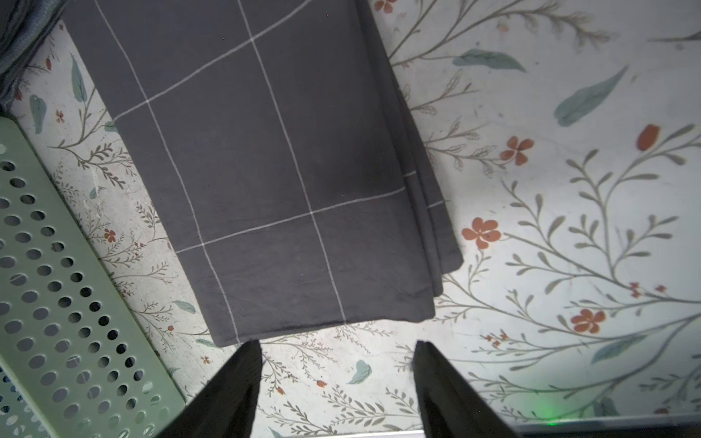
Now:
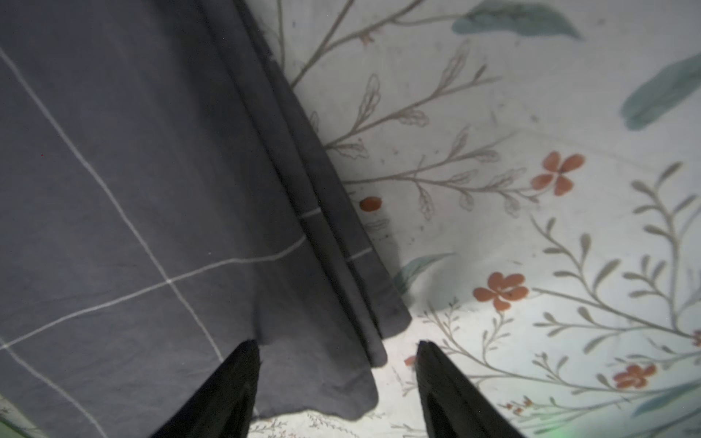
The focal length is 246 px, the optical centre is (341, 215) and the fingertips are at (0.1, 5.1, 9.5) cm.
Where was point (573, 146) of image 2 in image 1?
[525, 134]
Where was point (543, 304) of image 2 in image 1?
[512, 247]
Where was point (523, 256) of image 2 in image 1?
[496, 206]
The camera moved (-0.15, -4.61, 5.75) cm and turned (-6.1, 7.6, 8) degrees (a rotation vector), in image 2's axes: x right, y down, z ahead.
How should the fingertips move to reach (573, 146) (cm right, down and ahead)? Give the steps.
Match in image 1: (525, 134)
Lens distortion: small
Without the rotation = (525, 134) rotated by (6.1, -7.6, -8) degrees = (471, 90)
Shift in x = 471 − 573 = -102 px
Pixels from centre = 471 − 341 = 130 px
Depth = (focal length × move right − pixels from centre × move ahead) / shift = (246 × (-0.15) − 130 × 5.75) / (-102) = (-36.9 − 747.5) / (-102) = -784.4 / (-102) = 7.7 cm
Right of the camera ≈ 7.3 cm
Down from the camera ≈ -2.0 cm
Offset = (right, down, depth) − fingertips = (7.3, -2.0, 7.7) − (0.1, 5.1, 9.5) = (7.2, -7.1, -1.8) cm
Between the fingers? no
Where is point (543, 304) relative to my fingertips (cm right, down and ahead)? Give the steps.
Match in image 1: (512, 247)
Lens distortion: small
Without the rotation = (512, 247) rotated by (6.1, -7.6, -8) degrees = (468, 199)
Shift in y = 199 − 304 = -105 px
Pixels from centre = 199 − 215 = -16 px
Depth = (focal length × move down − pixels from centre × move ahead) / shift = (246 × (-4.61) − (-16) × 5.75) / (-105) = (-1134.06 − (-92)) / (-105) = -1042.06 / (-105) = 9.9 cm
Right of the camera ≈ 8.2 cm
Down from the camera ≈ 3.4 cm
Offset = (right, down, depth) − fingertips = (8.2, 3.4, 9.9) − (0.1, 5.1, 9.5) = (8.1, -1.7, 0.4) cm
Between the fingers? no
